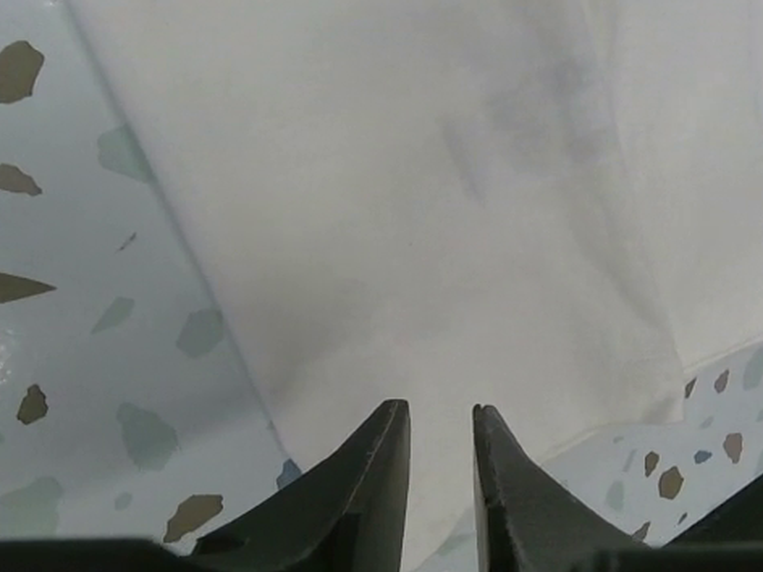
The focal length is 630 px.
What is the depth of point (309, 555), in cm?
6.3
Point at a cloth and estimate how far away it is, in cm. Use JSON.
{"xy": [364, 100], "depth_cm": 16.9}
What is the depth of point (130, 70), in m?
0.14
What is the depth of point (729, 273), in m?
0.26
